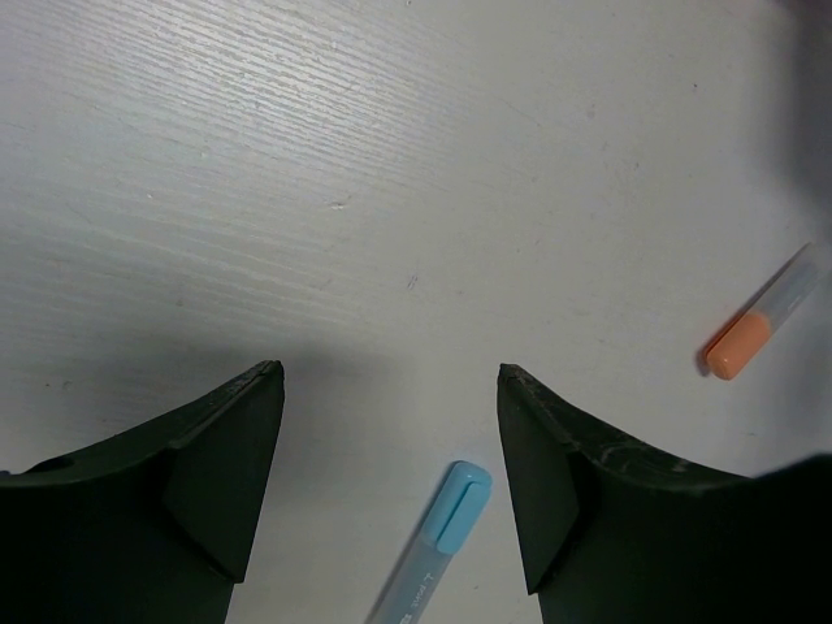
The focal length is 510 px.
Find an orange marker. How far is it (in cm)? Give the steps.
Position in the image: (744, 338)
Edges: (755, 302), (780, 325)
Span in pixels = √((780 - 755)² + (325 - 302)²) = 34 px
True span ≈ 2.1 cm
Distance = focal length × true span / span in pixels = 510 × 2.1 / 34 = 31.5 cm
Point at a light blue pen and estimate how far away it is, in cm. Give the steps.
Position in the image: (460, 501)
Edges: (413, 539), (450, 559)
Span in pixels = √((450 - 413)² + (559 - 539)²) = 42 px
True span ≈ 2.1 cm
Distance = focal length × true span / span in pixels = 510 × 2.1 / 42 = 25.5 cm
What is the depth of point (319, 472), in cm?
23.9
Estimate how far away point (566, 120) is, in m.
0.244
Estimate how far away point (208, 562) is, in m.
0.096
